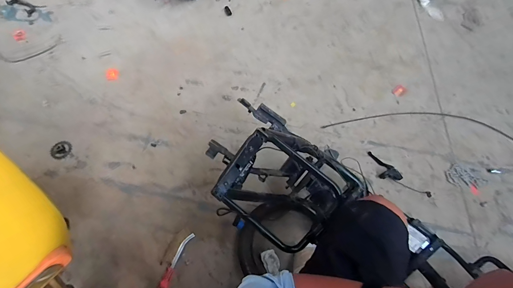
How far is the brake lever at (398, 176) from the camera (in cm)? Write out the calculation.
Endpoints: (367, 154), (432, 195)
Physical size: about 32.4 cm
Apparent size = sqrt((432 - 367)^2 + (195 - 154)^2) = 77 px
Focal length: about 280 px
Depth = focal length * physical size / apparent size = 280 * 32.4 / 77 = 117.8 cm
